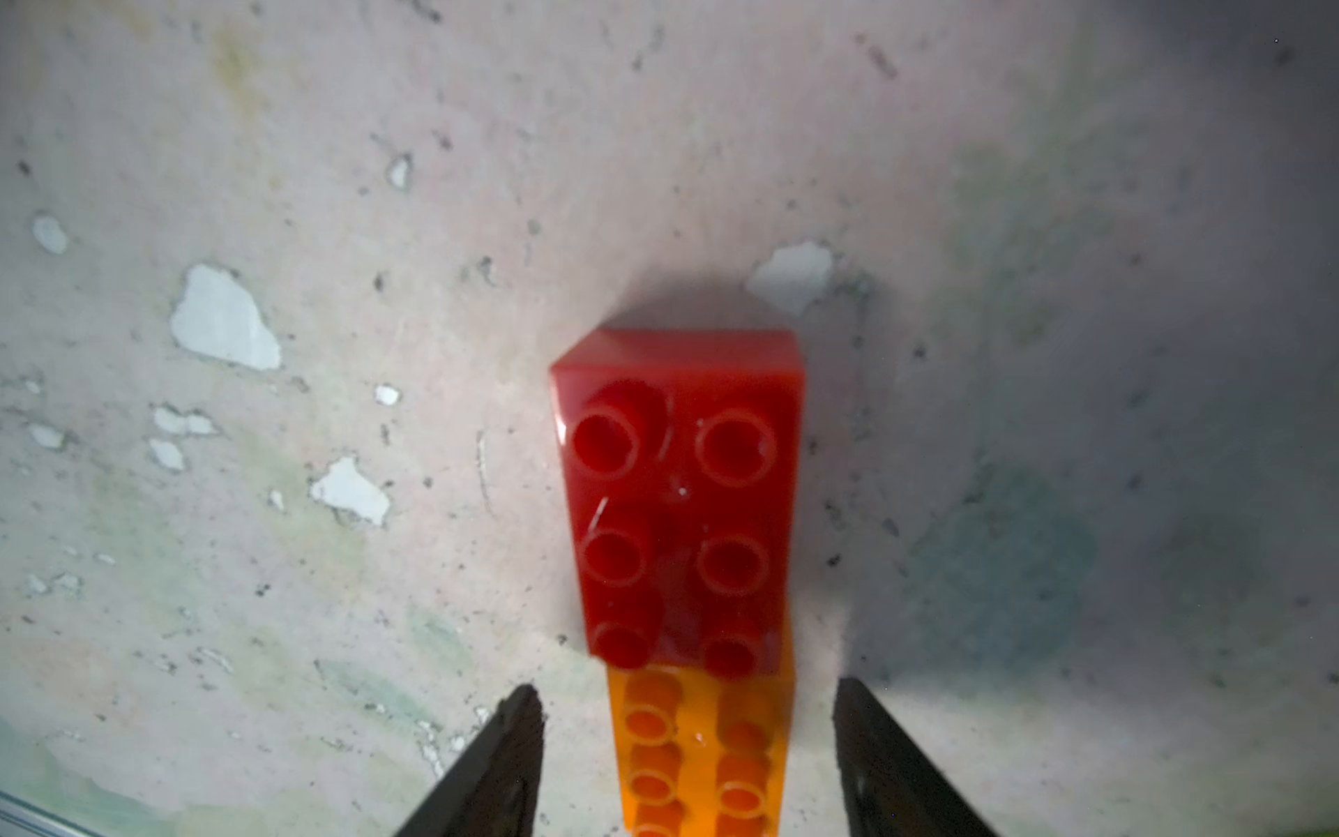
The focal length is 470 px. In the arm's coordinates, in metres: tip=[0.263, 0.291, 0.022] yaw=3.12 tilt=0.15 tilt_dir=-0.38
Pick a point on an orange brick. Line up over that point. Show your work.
Orange brick: pixel (696, 754)
Where the gripper would land: (678, 700)
Offset right in the picture: about 0.005 m
Offset up in the picture: about 0.000 m
Picture right, in the arm's axes = (cos(yaw), sin(yaw)) = (cos(3.12), sin(3.12)) = (-1.000, 0.022)
Picture up, in the arm's axes = (-sin(yaw), cos(yaw)) = (-0.022, -1.000)
Move = offset right * picture right + offset up * picture up = 0.005 * (-1.000, 0.022) + 0.000 * (-0.022, -1.000) = (-0.005, 0.000) m
New position = tip + move = (0.263, 0.291) + (-0.005, 0.000) = (0.258, 0.291) m
Length of the move = sqrt((-0.005)^2 + 0.000^2) = 0.005 m
Lined up before moving (within 0.02 m)? 0.005 < 0.02, so yes
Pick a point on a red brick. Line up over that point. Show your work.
Red brick: pixel (681, 492)
Where the gripper would land: (678, 700)
Offset right in the picture: about 0.002 m
Offset up in the picture: about 0.051 m
Picture right, in the arm's axes = (cos(yaw), sin(yaw)) = (cos(3.12), sin(3.12)) = (-1.000, 0.022)
Picture up, in the arm's axes = (-sin(yaw), cos(yaw)) = (-0.022, -1.000)
Move = offset right * picture right + offset up * picture up = 0.002 * (-1.000, 0.022) + 0.051 * (-0.022, -1.000) = (-0.003, -0.051) m
New position = tip + move = (0.263, 0.291) + (-0.003, -0.051) = (0.260, 0.240) m
Length of the move = sqrt((-0.003)^2 + (-0.051)^2) = 0.051 m
Lined up before moving (within 0.02 m)? 0.051 >= 0.02, so no
